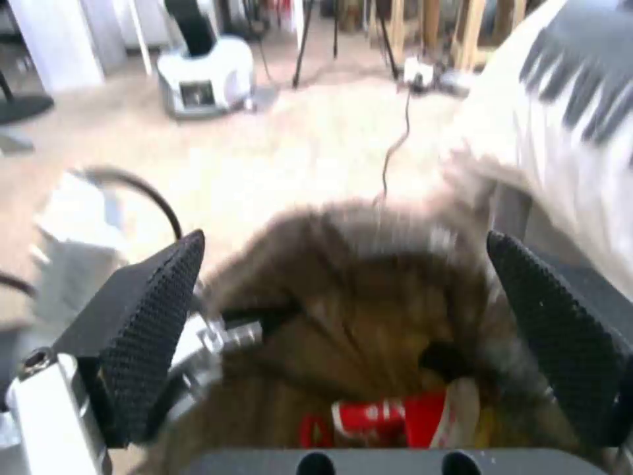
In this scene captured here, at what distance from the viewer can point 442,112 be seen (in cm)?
170.5

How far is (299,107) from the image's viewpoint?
1854 millimetres

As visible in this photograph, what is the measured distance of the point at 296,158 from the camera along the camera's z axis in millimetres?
1443

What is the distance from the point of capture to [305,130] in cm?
164.3

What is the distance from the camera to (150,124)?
1.808 metres

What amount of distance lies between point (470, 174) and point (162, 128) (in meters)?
1.555

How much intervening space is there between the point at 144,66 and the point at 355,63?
1715 mm

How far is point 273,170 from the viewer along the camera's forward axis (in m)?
1.389

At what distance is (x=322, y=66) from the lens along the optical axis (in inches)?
93.14

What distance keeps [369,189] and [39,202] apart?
1.334 metres

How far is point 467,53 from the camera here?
6.251 ft

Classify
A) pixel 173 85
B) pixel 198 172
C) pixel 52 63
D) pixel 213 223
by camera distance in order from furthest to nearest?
pixel 52 63, pixel 173 85, pixel 198 172, pixel 213 223

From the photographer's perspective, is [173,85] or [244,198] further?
[173,85]

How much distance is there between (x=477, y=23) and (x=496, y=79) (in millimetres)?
1285

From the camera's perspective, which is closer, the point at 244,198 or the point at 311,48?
the point at 244,198

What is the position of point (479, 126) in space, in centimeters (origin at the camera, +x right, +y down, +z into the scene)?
(44.6, -22.7, 88.3)

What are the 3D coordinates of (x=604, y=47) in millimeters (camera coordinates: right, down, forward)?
(496, -246, 554)
